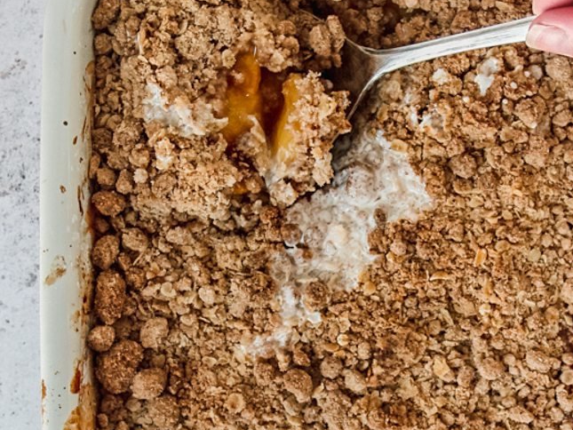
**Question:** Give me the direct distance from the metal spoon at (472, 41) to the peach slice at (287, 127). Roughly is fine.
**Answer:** 7 cm

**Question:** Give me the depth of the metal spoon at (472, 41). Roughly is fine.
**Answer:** 56 cm

